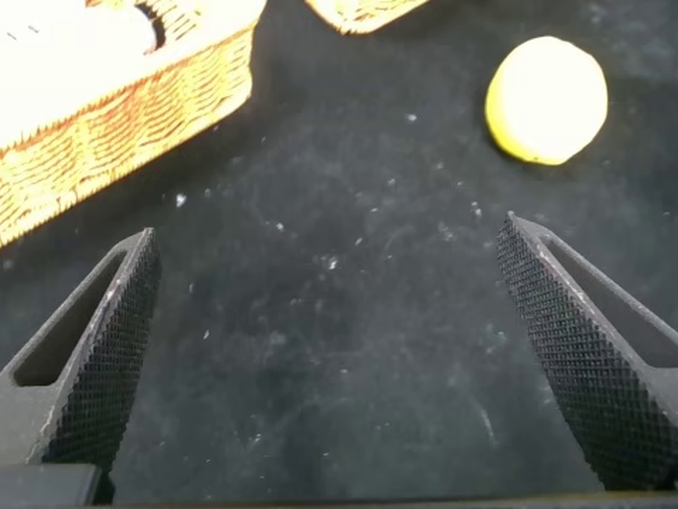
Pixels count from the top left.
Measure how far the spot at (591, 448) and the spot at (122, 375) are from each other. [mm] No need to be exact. 92
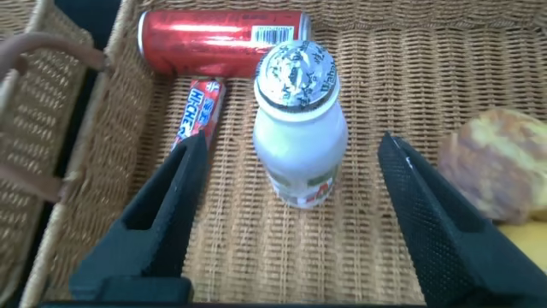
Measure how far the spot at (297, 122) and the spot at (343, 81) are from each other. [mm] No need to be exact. 181
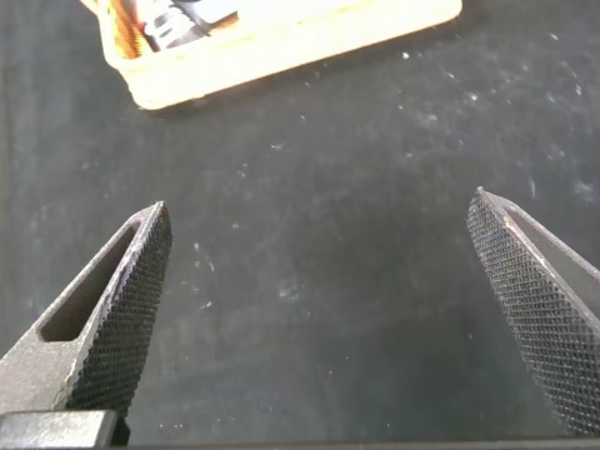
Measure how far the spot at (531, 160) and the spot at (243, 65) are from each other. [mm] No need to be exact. 311
